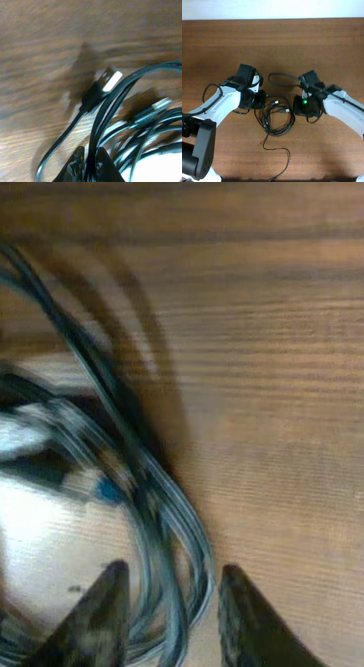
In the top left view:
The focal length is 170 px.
How far to the left or right of where the gripper is pointing is the USB plug near 107,79?
=> Right 0.8cm
The USB plug near 107,79 — how far ahead of the fingertips along the approach axis?
a: 1.7cm
b: 2.7cm
c: 4.4cm
=> b
Where does the USB plug near 107,79 lie vertically with respect to the gripper's line of approach, according to the wrist camera?
a: up 3.5cm
b: down 3.5cm
=> a
